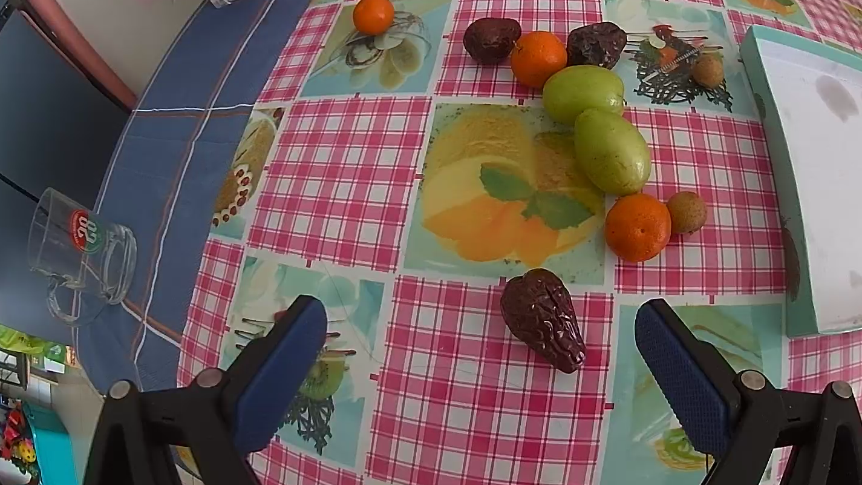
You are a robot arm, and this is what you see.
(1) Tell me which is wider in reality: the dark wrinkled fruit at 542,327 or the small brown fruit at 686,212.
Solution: dark wrinkled fruit
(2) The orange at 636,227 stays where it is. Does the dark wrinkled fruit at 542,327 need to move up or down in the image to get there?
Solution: up
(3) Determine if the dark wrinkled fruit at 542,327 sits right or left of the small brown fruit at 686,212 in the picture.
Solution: left
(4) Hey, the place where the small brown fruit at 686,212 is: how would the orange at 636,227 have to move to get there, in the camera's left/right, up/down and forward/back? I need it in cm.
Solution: 3.4 right; 0.7 up; 0.5 forward
